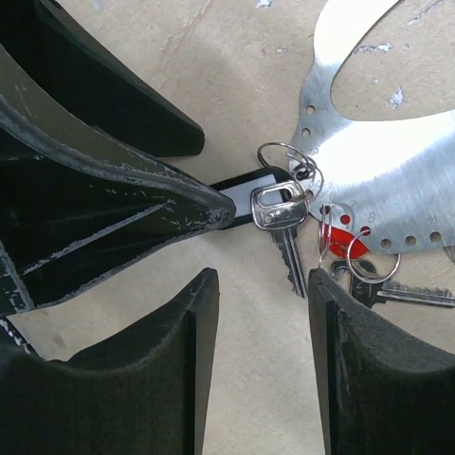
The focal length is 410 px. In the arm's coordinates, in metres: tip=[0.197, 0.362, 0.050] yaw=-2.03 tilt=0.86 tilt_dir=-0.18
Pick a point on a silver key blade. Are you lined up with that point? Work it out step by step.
Silver key blade: pixel (436, 298)
Spot straight below the gripper: (289, 262)
Offset right in the image ≈ 0.062 m
Offset up in the image ≈ -0.013 m
Image right, in the arm's axes = (cos(yaw), sin(yaw)) = (cos(-2.03), sin(-2.03)) = (-0.443, -0.896)
Image up, in the arm's axes = (-sin(yaw), cos(yaw)) = (0.896, -0.443)
Move = offset right · image right + offset up · image up = 0.062 · (-0.443, -0.896) + (-0.013) · (0.896, -0.443) = (-0.039, -0.050) m
Goal = tip + move = (0.197, 0.362) + (-0.039, -0.050) = (0.158, 0.312) m
Distance to move = √((-0.039)² + (-0.050)²) = 0.063 m
Lined up (within 0.02 m)? 0.063 ≥ 0.02, so no
